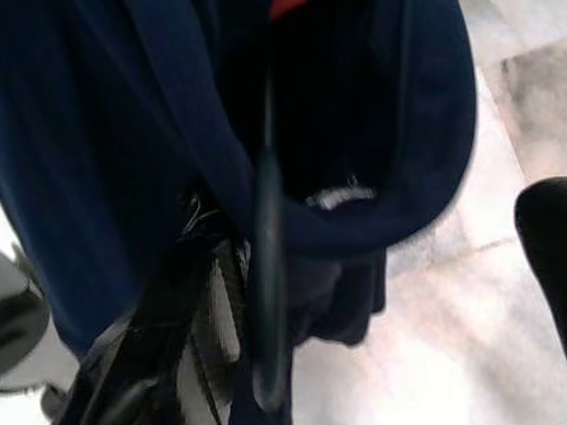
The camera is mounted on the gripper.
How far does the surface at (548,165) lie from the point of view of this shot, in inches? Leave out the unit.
30.9
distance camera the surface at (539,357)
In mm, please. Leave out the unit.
677
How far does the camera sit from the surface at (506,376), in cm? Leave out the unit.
67.2
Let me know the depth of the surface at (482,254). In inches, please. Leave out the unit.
29.1
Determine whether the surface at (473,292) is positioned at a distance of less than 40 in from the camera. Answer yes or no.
yes
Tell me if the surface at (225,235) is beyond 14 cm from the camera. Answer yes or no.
no
